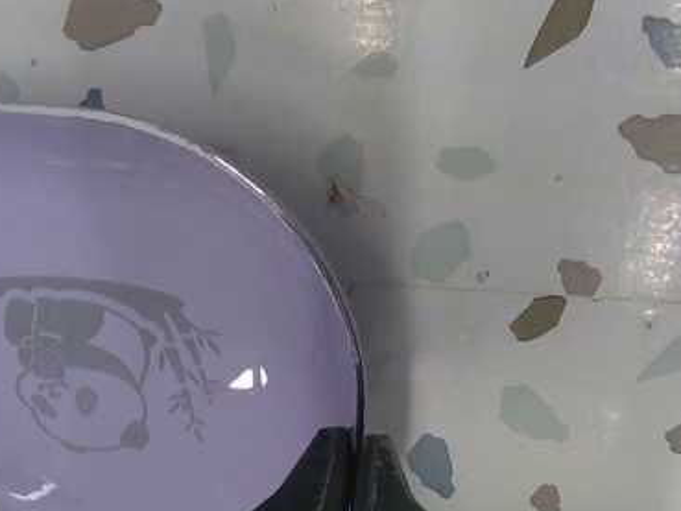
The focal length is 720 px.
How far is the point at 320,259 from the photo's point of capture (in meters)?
0.15

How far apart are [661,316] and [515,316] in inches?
1.26

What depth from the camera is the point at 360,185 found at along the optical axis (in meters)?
0.15

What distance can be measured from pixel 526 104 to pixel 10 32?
10.6 cm

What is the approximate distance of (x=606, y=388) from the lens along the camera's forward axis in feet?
0.53

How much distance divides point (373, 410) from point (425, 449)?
1.7 centimetres

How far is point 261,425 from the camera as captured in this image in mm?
173

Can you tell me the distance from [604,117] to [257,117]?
2.76 inches

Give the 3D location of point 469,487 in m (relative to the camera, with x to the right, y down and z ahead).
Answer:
(0.033, 0.059, 0.177)

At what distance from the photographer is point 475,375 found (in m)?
0.17

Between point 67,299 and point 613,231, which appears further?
point 67,299

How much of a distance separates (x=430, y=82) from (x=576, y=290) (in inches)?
2.14

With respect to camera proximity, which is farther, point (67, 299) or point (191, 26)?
point (67, 299)

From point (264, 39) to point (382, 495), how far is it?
9.2 centimetres

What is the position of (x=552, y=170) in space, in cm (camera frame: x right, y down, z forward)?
(4.4, -1.7, 14.7)

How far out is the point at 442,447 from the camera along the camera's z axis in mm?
174

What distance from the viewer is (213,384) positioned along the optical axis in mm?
172

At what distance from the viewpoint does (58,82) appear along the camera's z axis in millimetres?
159

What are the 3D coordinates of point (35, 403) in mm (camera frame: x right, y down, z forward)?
(-76, 37, 183)

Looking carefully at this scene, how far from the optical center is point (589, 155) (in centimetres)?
14.4
